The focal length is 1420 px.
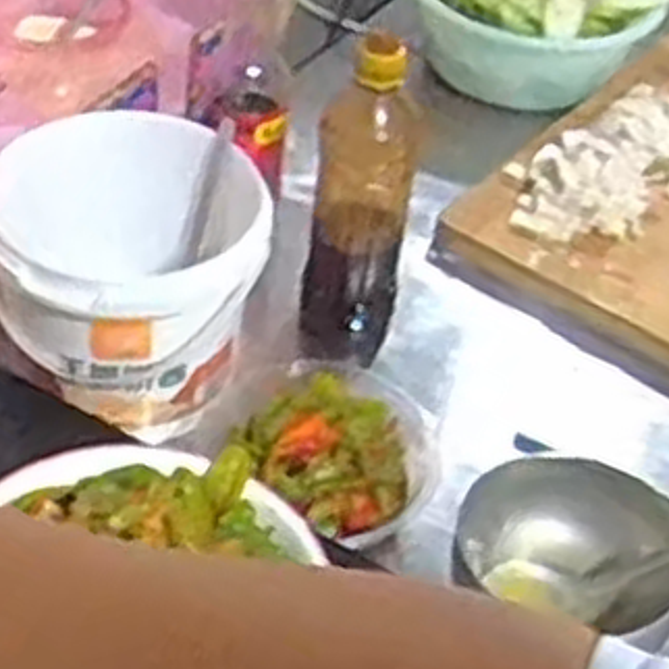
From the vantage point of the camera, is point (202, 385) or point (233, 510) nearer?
point (233, 510)

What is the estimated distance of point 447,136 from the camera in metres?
1.209

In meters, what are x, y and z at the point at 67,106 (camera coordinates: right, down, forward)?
(-0.184, -0.157, 0.966)

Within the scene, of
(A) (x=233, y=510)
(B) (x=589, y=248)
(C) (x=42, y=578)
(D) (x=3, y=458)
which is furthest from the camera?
(B) (x=589, y=248)

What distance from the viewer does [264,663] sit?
1.113ft

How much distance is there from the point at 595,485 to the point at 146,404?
0.268m

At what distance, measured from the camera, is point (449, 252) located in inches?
40.04

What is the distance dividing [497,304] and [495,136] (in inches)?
9.28

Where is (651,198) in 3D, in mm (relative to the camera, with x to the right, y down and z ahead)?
(235, -102, 1071)

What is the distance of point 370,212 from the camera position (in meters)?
0.893

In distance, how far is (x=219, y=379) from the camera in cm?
88.0

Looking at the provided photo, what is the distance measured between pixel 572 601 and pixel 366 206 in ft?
0.885

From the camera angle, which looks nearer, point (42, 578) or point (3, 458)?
point (42, 578)

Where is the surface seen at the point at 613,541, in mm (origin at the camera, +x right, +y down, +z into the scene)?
(156, 116, 807)

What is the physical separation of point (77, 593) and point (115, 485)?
376 millimetres

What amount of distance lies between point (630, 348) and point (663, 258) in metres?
0.077

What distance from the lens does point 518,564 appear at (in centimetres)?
80.8

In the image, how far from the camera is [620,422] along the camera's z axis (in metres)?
0.956

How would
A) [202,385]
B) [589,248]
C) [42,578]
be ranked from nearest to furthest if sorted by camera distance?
[42,578]
[202,385]
[589,248]

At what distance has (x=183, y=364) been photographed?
0.837 meters

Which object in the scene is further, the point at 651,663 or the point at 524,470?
the point at 524,470

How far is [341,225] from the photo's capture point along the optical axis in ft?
2.954

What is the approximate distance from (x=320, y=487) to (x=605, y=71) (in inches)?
19.74
